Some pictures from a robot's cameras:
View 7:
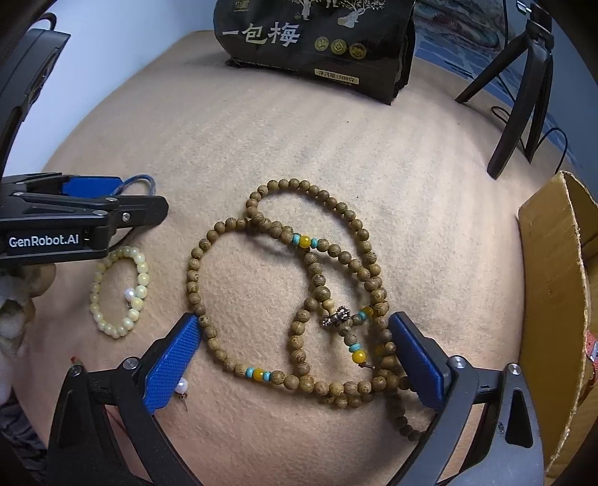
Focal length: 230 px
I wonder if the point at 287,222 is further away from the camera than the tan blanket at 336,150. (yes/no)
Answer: No.
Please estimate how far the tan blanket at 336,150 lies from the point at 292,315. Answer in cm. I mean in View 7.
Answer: 11.2 centimetres.
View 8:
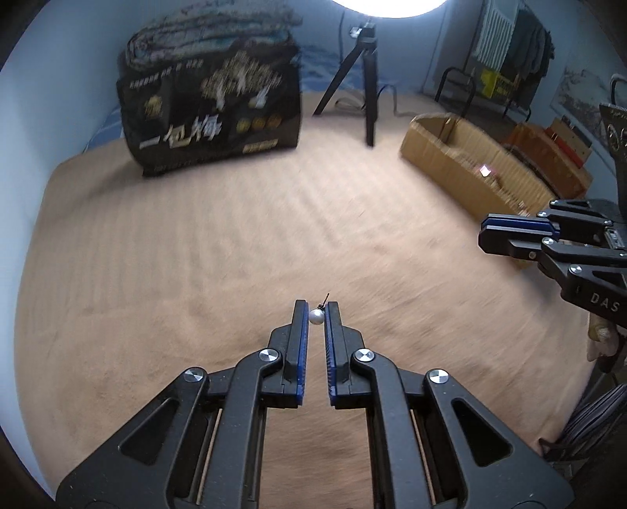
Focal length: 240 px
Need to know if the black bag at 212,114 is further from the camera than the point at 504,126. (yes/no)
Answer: No.
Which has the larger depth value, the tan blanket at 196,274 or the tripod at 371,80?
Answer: The tripod.
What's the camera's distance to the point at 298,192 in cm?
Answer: 26.7 centimetres.
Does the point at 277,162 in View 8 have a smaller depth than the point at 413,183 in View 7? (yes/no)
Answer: No.
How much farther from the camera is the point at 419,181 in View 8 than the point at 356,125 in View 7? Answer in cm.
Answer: 14.7 centimetres.
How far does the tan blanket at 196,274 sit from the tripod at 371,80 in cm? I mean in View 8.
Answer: 35.2 centimetres.
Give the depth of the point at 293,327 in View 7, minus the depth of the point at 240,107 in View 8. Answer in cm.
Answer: -15.3 centimetres.
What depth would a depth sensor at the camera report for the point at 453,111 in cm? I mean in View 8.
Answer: 148.9 centimetres.
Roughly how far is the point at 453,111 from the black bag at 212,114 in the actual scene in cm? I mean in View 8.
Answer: 199.7 centimetres.
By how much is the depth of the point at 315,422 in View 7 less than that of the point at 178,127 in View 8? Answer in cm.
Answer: 15.4 centimetres.
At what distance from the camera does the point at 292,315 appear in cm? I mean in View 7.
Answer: 10.7 centimetres.
